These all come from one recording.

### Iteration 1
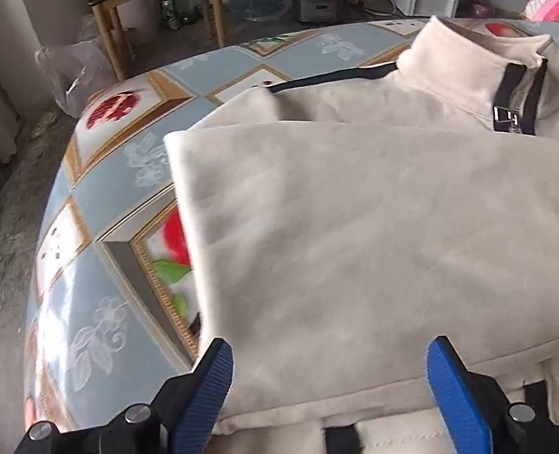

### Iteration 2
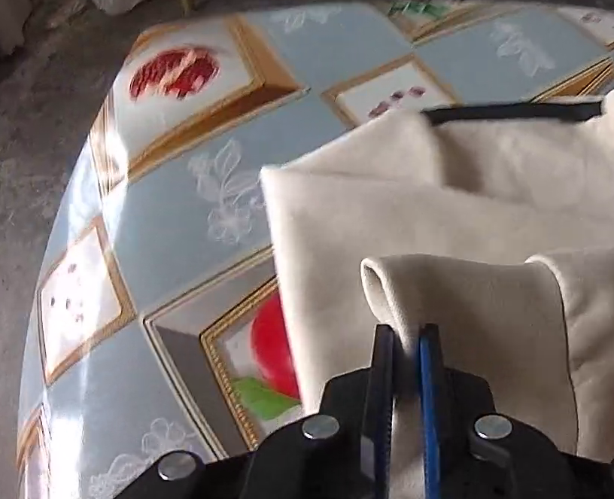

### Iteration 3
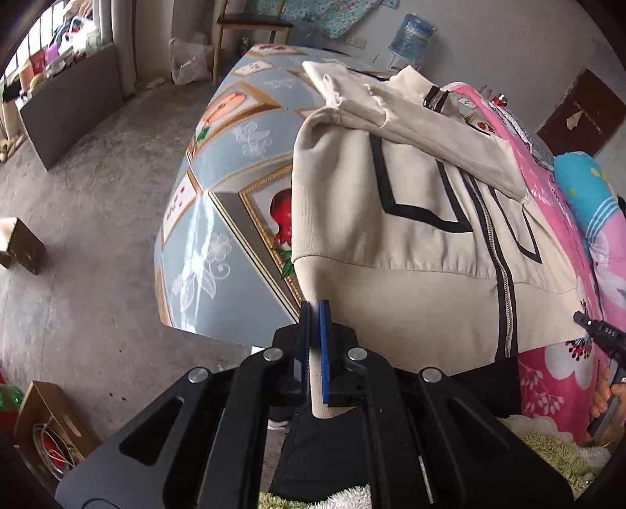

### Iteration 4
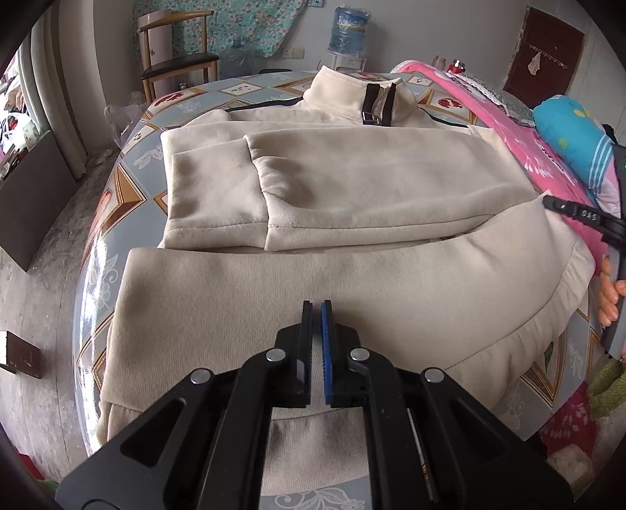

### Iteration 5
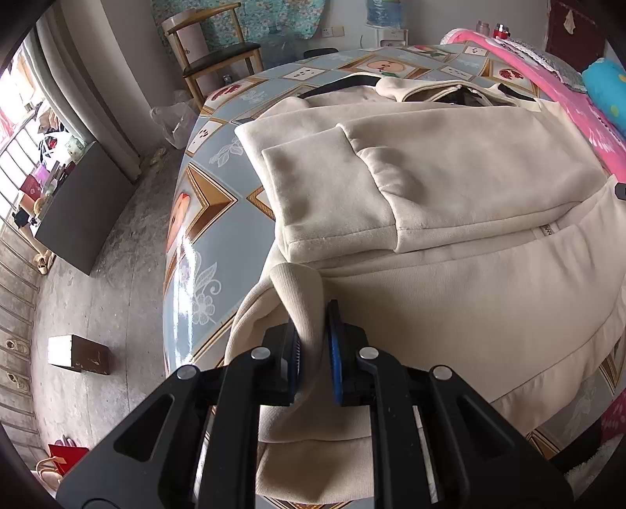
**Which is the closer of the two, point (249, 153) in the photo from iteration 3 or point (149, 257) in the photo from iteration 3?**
Point (249, 153) in the photo from iteration 3.

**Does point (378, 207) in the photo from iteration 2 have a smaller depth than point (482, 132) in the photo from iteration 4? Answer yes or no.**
Yes.

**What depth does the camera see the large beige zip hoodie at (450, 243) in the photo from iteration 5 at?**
Approximately 4.9 in.

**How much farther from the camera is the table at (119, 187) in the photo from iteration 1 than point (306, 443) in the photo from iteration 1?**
Approximately 4.1 in.

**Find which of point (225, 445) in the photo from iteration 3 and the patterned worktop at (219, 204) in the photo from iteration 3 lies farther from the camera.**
The patterned worktop at (219, 204) in the photo from iteration 3.

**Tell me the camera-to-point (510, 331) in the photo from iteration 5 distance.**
Approximately 3.7 in.

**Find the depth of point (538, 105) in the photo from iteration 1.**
Approximately 9.0 in.

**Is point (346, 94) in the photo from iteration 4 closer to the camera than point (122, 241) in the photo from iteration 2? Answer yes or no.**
No.

